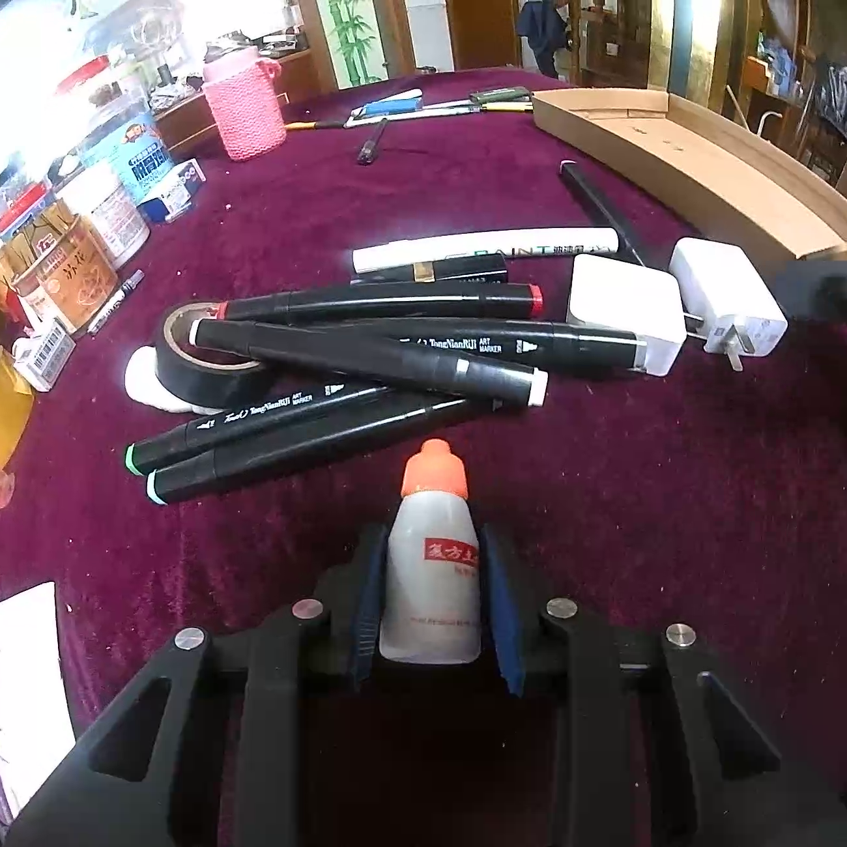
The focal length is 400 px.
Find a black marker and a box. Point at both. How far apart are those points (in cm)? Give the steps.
Black marker: pixel (356, 354), depth ≈ 13.7 cm
Box: pixel (722, 178), depth ≈ 23.4 cm
Offset across the image ≈ 34.5 cm
Depth offset = 23.4 - 13.7 = 9.7 cm
Total distance = sqrt(offset across the image^2 + depth offset^2) = sqrt(34.5^2 + 9.7^2) = 35.8 cm
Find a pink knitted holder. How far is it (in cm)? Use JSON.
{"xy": [255, 124], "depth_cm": 33.2}
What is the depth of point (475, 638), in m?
0.090
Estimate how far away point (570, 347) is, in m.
0.137
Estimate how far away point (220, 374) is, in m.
0.140
